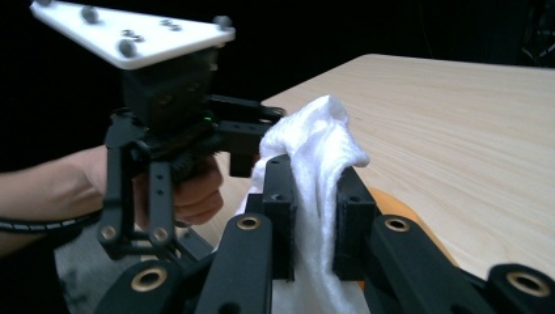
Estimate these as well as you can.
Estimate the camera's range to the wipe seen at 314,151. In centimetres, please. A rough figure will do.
about 9 centimetres
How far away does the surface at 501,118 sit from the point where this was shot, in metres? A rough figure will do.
about 0.35 metres
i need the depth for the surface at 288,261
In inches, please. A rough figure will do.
about 3 inches
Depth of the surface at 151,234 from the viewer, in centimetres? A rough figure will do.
about 13 centimetres
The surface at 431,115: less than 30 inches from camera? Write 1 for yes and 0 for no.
1
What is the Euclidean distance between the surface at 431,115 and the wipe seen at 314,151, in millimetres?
about 368 millimetres
